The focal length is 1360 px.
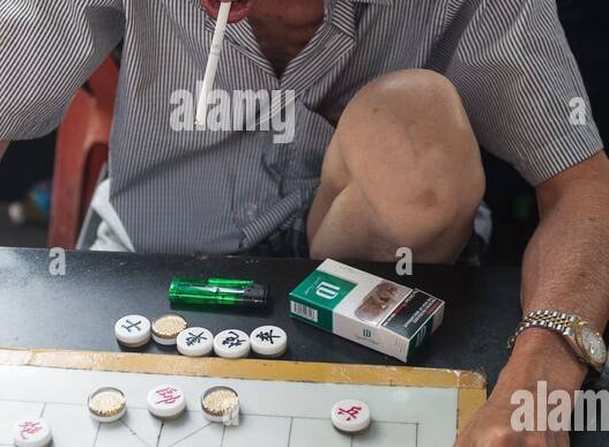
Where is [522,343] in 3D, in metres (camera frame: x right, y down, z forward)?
(0.18, 0.10, 1.16)

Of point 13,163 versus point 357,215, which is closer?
point 357,215

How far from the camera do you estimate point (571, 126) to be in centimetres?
143

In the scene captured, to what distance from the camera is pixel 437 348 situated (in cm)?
118

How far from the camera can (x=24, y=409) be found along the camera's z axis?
110 cm

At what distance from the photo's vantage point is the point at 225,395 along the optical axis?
3.62 ft

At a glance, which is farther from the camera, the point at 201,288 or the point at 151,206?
the point at 151,206

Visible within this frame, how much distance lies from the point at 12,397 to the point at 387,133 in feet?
1.49

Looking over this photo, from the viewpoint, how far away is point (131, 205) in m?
1.65

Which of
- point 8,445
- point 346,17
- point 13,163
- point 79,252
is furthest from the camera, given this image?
point 13,163

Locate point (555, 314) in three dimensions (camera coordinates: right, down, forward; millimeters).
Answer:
(216, 78, 1186)

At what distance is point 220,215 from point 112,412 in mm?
575

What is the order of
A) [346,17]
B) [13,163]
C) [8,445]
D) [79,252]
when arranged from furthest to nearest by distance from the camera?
[13,163] → [346,17] → [79,252] → [8,445]

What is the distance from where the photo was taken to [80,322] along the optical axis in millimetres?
1189

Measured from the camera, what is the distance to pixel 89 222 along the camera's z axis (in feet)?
5.78

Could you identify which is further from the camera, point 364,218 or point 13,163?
point 13,163

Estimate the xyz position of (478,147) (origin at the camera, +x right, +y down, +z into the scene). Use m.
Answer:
(0.18, -0.08, 1.42)

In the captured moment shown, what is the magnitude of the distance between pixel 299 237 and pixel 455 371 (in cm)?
48

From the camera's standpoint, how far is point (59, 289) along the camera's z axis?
1226mm

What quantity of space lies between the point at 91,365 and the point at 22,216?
5.46ft

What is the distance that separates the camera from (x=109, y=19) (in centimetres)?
154

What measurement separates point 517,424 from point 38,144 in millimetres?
1877

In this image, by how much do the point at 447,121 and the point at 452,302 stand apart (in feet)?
0.64
